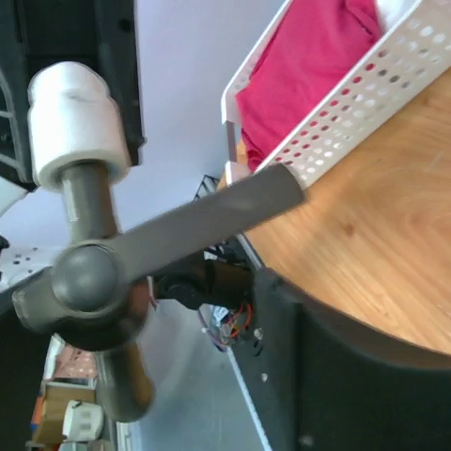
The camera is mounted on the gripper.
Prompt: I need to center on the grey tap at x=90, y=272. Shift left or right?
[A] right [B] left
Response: B

